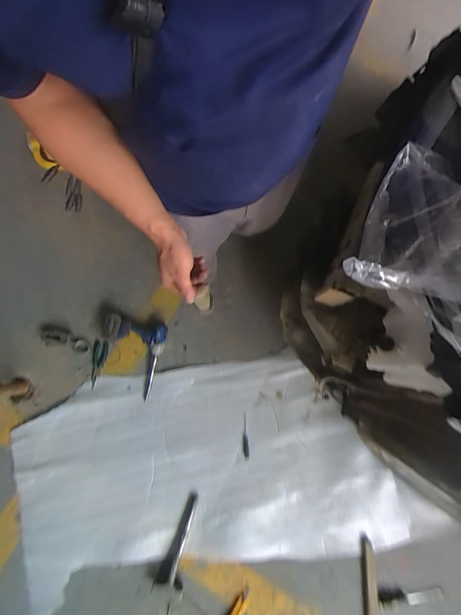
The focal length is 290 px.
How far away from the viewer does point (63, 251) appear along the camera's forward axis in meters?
1.44

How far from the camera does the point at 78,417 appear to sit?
115.0 centimetres

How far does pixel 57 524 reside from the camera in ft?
3.43

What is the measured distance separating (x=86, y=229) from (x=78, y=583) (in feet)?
4.85

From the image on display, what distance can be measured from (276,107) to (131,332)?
1.12m

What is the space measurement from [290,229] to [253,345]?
51.0cm

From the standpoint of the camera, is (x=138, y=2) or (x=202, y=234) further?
(x=202, y=234)

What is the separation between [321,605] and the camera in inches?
41.01

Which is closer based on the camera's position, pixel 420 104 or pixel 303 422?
pixel 420 104

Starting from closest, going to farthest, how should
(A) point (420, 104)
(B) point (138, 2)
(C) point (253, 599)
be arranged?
(B) point (138, 2), (A) point (420, 104), (C) point (253, 599)

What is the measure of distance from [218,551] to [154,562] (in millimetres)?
249

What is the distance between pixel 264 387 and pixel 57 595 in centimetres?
105.7

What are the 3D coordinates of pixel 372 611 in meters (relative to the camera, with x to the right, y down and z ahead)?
(0.513, 1.096, 1.032)

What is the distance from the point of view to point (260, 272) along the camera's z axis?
128.2cm

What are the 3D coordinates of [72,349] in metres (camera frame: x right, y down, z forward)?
(-0.659, 0.175, 1.192)

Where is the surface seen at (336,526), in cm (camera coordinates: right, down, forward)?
(41.2, 85.1, 111.5)

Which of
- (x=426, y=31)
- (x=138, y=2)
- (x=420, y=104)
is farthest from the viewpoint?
(x=426, y=31)

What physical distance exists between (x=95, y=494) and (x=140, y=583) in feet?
1.22

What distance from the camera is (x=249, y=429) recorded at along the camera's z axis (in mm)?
1180

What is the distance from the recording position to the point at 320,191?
95.3cm

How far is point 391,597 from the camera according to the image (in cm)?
106.3

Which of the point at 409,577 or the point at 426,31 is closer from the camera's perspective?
the point at 409,577

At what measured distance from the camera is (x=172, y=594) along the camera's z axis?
1038mm
